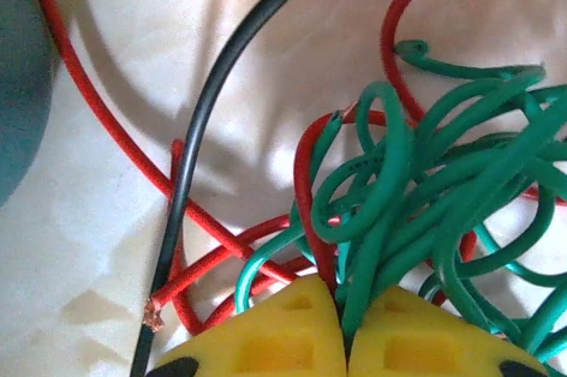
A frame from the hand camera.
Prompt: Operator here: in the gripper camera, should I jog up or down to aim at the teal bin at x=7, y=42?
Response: up

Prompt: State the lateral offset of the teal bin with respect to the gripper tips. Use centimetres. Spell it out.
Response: six centimetres to the left

